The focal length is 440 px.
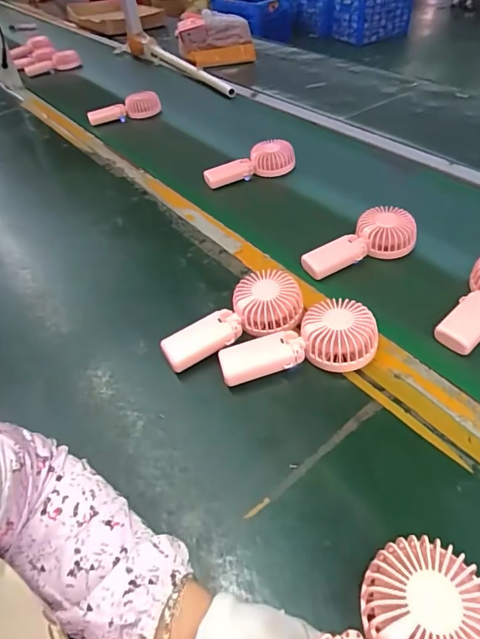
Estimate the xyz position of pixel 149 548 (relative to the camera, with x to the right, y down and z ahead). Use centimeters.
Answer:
(-6.4, 16.1, 34.5)

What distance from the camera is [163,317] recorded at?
59.9 cm

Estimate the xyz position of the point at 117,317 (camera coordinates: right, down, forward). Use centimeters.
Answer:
(-16.6, -0.7, 61.4)

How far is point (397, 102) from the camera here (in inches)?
40.54

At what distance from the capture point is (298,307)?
55.5 centimetres

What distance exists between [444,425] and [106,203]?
0.650 m

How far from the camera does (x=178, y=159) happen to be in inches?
37.14

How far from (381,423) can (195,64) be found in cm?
126.1

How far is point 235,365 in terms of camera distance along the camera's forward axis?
50.6cm

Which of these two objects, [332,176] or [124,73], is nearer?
[332,176]

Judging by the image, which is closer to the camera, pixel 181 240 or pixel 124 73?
pixel 181 240

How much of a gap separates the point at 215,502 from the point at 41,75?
55.39 inches

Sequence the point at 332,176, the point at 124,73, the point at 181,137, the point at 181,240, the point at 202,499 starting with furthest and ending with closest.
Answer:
the point at 124,73, the point at 181,137, the point at 332,176, the point at 181,240, the point at 202,499

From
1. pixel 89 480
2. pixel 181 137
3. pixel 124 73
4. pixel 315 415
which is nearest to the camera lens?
pixel 89 480

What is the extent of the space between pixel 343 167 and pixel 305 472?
620 millimetres

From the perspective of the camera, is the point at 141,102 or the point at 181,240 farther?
the point at 141,102

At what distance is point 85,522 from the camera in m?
0.364

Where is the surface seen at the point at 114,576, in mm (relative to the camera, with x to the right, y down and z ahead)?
(-84, 171, 329)

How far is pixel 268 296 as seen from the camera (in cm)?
54.5

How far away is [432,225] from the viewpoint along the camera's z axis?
73.0cm

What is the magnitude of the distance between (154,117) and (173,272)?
1.912 feet

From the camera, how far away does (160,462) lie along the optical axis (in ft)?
1.519

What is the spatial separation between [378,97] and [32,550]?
1.133 metres
